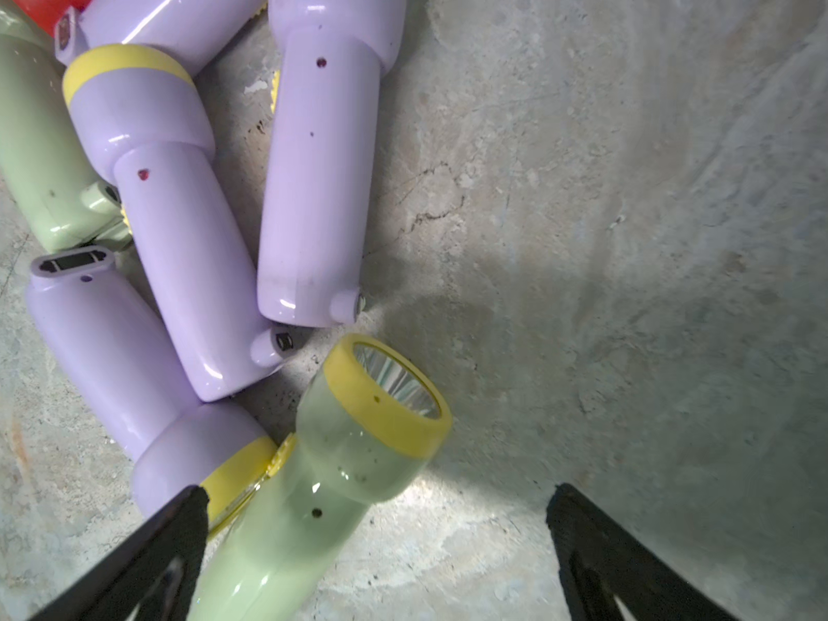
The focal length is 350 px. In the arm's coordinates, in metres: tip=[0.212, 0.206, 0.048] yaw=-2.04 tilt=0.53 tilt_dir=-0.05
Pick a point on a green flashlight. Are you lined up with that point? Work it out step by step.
Green flashlight: at (373, 417)
Going straight down, the gripper lands at: (374, 501)
Offset right in the image ≈ 0.000 m
Offset up in the image ≈ 0.022 m
Image right, in the arm's axes = (cos(yaw), sin(yaw)) = (cos(-2.04), sin(-2.04)) = (-0.452, -0.892)
Image up, in the arm's axes = (-sin(yaw), cos(yaw)) = (0.892, -0.452)
Move = offset right * image right + offset up * image up = 0.000 * (-0.452, -0.892) + 0.022 * (0.892, -0.452) = (0.020, -0.010) m
New position = tip + move = (0.212, 0.206) + (0.020, -0.010) = (0.232, 0.196) m
Length of the move = sqrt(0.020^2 + (-0.010)^2) = 0.022 m
Lined up (within 0.02 m)? 0.022 >= 0.02, so no
